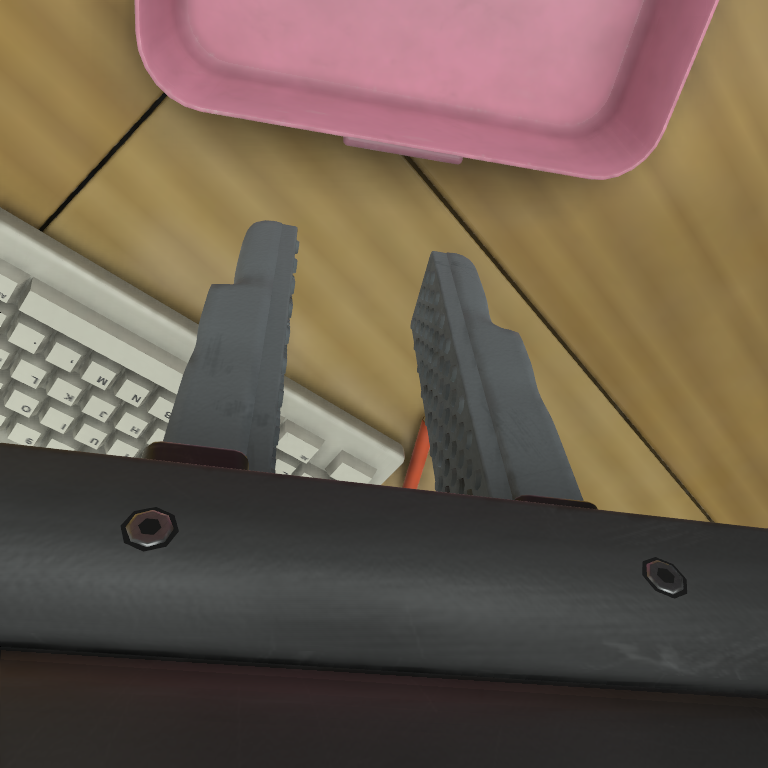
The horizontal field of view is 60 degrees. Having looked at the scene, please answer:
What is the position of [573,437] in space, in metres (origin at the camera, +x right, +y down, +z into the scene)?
(0.122, 0.034, 0.424)

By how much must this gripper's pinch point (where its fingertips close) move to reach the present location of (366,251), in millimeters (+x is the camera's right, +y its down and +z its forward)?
(-3, -44, 190)

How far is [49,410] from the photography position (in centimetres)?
35.3

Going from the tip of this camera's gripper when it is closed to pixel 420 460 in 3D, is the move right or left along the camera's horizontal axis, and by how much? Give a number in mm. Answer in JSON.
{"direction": "right", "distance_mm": 29}

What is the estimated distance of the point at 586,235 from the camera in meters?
0.34

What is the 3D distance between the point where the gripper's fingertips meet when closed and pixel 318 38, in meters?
0.18

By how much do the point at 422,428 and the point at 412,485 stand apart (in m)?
0.05

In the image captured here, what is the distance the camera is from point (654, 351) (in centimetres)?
38.9

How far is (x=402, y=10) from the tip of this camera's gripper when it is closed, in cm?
18.1

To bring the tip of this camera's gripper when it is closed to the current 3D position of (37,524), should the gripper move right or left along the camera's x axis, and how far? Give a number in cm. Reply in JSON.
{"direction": "left", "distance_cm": 2.3}

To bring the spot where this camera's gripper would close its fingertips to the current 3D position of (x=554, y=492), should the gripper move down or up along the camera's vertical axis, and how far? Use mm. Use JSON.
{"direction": "down", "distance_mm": 40}

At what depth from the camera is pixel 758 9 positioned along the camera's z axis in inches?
11.28

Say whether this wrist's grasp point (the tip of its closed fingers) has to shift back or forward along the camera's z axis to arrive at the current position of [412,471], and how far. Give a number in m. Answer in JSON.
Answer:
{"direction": "forward", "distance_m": 0.270}

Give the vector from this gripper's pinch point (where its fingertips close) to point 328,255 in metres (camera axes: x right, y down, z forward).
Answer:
(-0.023, -0.042, 0.190)

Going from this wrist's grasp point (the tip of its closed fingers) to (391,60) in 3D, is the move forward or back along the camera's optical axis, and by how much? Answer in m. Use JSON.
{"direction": "forward", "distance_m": 0.135}

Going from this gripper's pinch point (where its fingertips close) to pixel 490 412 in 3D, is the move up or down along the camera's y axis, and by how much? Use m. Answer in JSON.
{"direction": "down", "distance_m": 0.029}

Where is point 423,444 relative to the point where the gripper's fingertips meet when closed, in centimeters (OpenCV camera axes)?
(3.0, 6.2, 25.6)

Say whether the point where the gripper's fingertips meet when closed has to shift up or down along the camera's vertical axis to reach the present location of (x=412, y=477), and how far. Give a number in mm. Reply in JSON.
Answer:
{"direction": "down", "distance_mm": 84}
